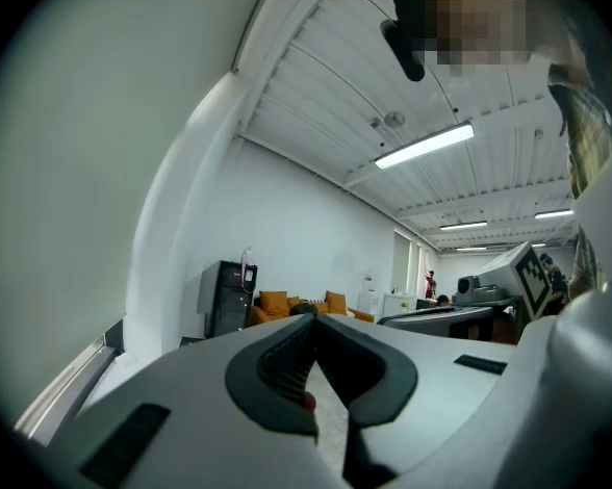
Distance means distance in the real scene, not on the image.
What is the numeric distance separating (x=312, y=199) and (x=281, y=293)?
4.801 feet

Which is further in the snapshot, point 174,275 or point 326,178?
point 326,178

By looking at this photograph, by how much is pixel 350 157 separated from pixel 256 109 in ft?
4.712

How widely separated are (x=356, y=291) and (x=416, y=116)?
9.190 ft

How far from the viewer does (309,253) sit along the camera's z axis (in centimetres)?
229.8

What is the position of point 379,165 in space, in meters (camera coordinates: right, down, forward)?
(0.907, -0.974, 1.703)

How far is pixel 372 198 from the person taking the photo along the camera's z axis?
297.4 cm

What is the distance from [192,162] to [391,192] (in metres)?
3.134

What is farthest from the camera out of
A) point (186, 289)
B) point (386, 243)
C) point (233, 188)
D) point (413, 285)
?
point (413, 285)

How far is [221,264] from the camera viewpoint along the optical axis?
138.8 cm

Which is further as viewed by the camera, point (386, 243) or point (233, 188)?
point (386, 243)

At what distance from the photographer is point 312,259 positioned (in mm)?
2324

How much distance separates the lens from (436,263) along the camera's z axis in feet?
14.214

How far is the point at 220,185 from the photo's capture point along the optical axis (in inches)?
66.20

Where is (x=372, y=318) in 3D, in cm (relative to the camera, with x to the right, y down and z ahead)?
(97.5, 111.8, 211.4)

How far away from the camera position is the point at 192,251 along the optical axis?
1.442 m

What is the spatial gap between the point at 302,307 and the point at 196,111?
1.936m

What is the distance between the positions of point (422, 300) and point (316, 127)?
178.85 inches

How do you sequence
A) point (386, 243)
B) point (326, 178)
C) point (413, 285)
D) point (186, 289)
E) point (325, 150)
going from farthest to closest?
point (413, 285), point (386, 243), point (326, 178), point (325, 150), point (186, 289)

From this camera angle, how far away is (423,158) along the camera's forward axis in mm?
1702

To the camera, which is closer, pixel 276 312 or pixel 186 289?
pixel 186 289

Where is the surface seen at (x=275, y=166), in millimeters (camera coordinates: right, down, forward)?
(-441, -1098, 2063)

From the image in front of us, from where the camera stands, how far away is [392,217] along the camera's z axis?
3.339m
